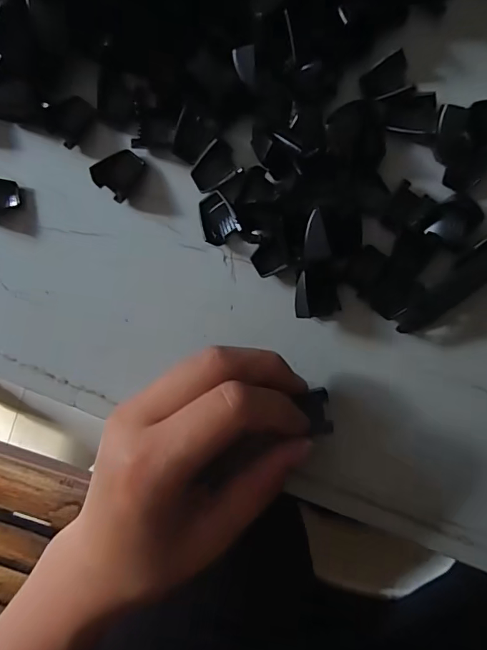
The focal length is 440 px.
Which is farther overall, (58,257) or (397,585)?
(397,585)

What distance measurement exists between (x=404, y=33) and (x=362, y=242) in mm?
98

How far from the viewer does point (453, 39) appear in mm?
198

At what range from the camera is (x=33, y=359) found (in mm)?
223

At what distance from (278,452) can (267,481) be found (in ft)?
0.040

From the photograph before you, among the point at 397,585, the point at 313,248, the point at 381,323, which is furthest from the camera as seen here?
the point at 397,585

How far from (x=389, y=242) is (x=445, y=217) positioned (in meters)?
0.026

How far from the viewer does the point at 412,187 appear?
201 mm

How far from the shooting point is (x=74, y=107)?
0.206 meters

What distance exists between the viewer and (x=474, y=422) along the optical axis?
0.209 meters

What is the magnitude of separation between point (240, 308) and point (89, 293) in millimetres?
75

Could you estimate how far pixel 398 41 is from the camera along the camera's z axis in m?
0.195

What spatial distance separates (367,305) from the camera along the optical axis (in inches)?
8.12

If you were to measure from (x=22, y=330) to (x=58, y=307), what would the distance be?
0.073ft

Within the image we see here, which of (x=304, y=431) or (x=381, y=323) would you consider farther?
(x=381, y=323)

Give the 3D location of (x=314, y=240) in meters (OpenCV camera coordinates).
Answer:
(0.030, -0.036, 0.183)

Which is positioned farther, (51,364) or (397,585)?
(397,585)

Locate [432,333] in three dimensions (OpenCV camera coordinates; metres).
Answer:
(0.089, 0.004, 0.207)

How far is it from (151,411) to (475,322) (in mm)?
152

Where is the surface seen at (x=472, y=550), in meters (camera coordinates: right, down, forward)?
(0.108, 0.106, 0.214)

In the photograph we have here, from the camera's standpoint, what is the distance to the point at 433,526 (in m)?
0.213

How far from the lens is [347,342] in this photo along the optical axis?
20.9cm

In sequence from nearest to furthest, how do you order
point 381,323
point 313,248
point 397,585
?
1. point 313,248
2. point 381,323
3. point 397,585
